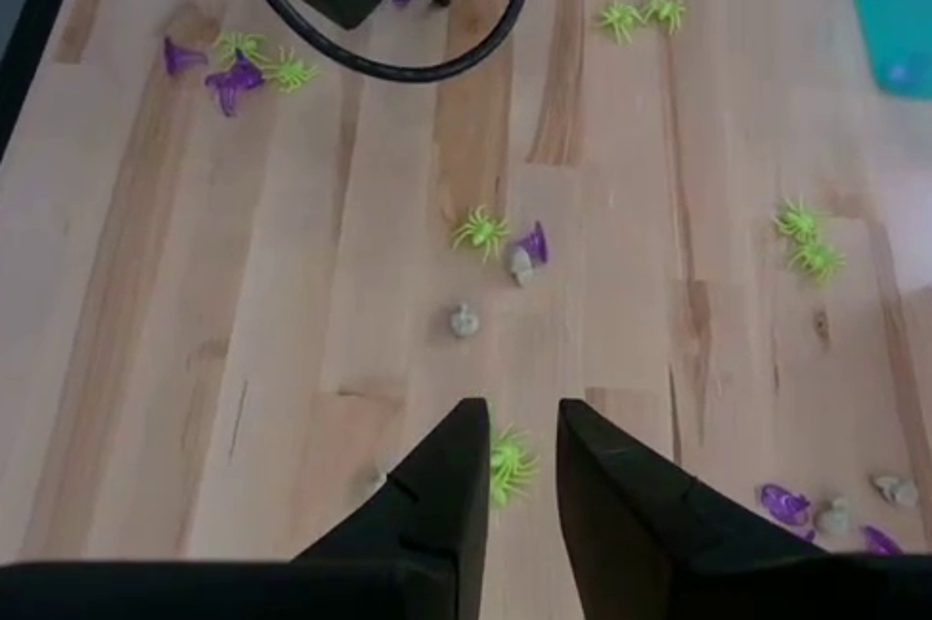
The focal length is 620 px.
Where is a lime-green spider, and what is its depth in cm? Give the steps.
Location: (508, 464)
Endpoints: (512, 429), (512, 494)
Apparent span = 494 - 429 = 65 px
True span ~ 3.0 cm
Depth = focal length * true span / apparent span = 620 * 3.0 / 65 = 28.6 cm
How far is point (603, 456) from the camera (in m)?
0.083
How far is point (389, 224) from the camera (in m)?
0.333
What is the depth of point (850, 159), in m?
0.366
